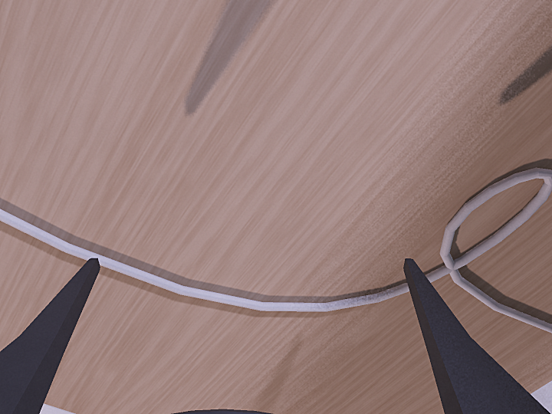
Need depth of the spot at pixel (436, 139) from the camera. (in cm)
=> 18.3 centimetres
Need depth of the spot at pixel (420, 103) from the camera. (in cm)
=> 17.5 centimetres
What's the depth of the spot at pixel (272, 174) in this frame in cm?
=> 19.1 centimetres
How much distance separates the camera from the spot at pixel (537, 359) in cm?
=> 26.0 centimetres
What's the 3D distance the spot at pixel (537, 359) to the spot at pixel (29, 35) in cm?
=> 28.0 centimetres
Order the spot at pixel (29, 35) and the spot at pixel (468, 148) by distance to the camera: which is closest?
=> The spot at pixel (29, 35)
